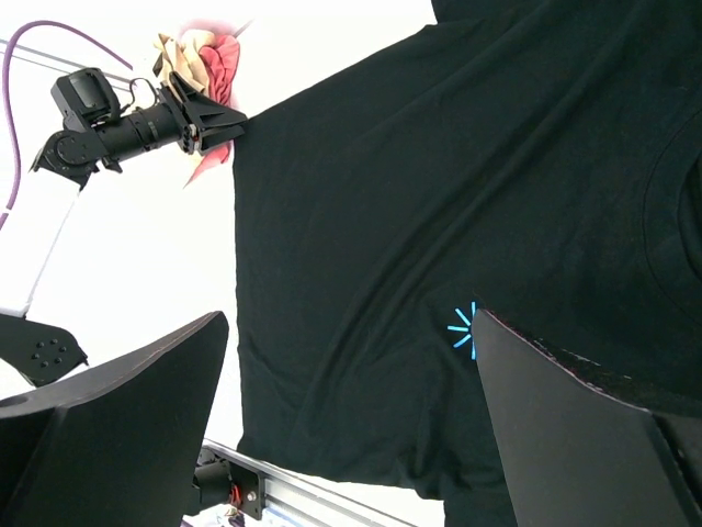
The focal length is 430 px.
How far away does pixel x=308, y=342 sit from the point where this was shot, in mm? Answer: around 570 millimetres
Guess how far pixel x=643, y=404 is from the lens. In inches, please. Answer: around 2.7 inches
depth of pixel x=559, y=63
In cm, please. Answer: around 35.5 centimetres
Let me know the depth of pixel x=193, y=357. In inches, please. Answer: around 4.7 inches
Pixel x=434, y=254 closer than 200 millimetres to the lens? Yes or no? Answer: no
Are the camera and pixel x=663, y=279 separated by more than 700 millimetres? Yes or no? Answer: no
